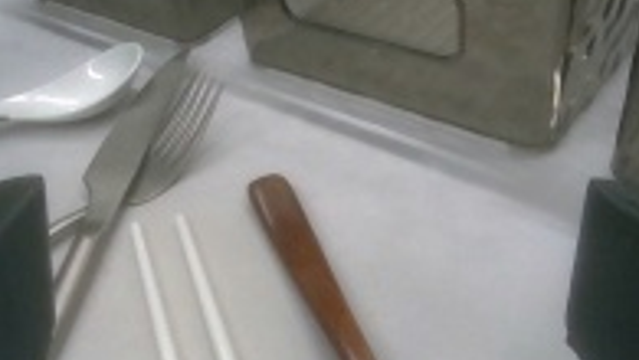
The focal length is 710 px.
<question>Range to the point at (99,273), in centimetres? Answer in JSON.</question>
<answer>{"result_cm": 24.6}</answer>
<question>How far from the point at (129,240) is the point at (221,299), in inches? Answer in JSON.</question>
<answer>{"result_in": 1.9}</answer>
